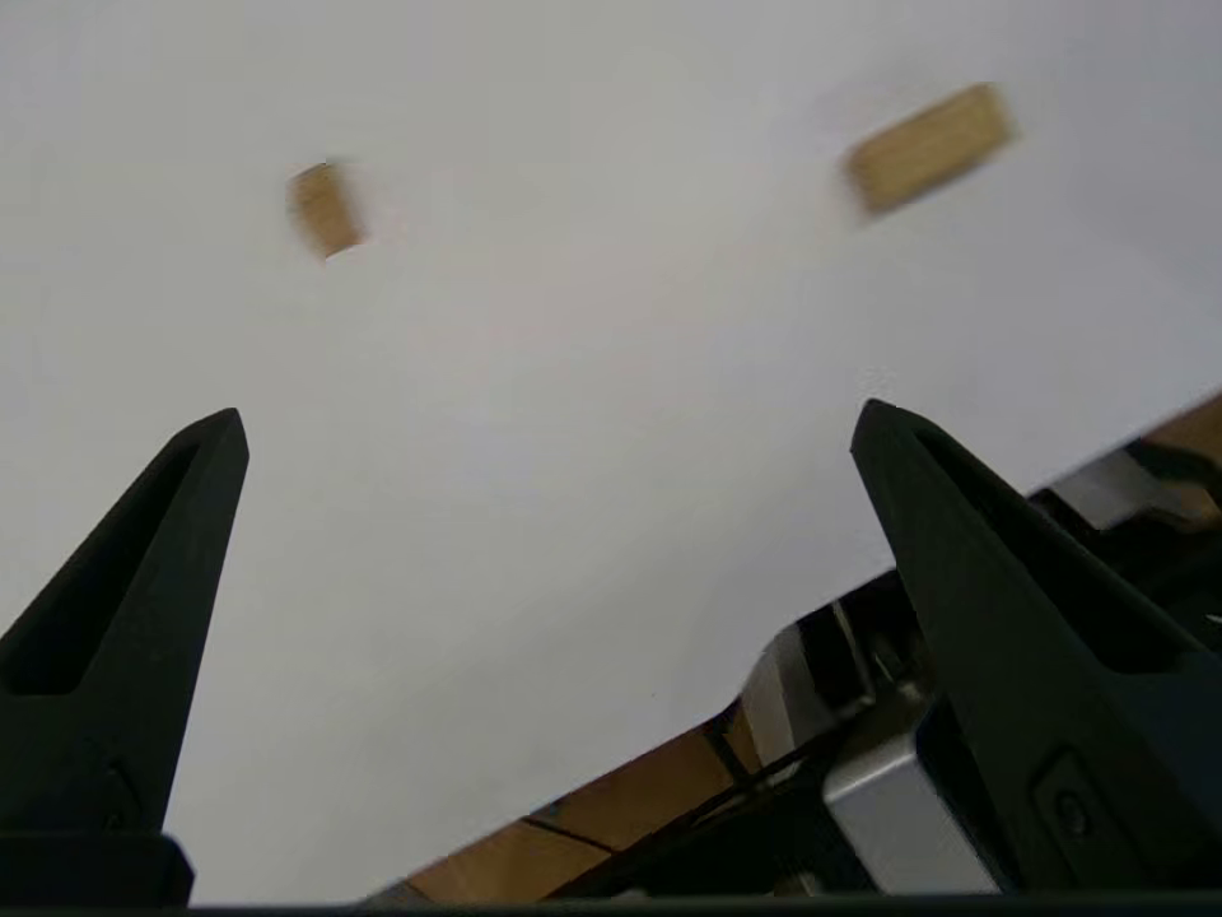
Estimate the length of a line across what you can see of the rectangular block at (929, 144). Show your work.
Physical span ≈ 3.2 cm
Edges: (914, 115), (947, 180)
Apparent span = sqrt((947 - 914)^2 + (180 - 115)^2) = 73 px
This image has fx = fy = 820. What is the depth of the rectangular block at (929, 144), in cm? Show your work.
Depth = focal length * physical span / apparent span = 820 * 3.2 / 73 = 35.9 cm
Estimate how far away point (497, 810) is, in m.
0.466
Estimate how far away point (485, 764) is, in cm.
46.5
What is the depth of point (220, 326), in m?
0.467
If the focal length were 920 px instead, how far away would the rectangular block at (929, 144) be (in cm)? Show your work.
Depth = focal length * physical span / apparent span = 920 * 3.2 / 73 = 40.3 cm
